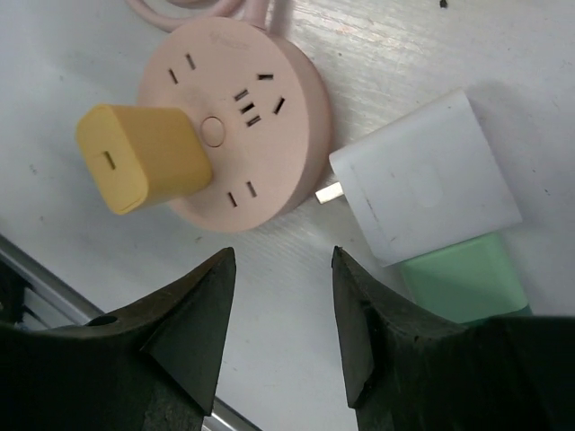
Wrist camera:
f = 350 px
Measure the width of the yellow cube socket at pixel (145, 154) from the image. about 4.8 cm
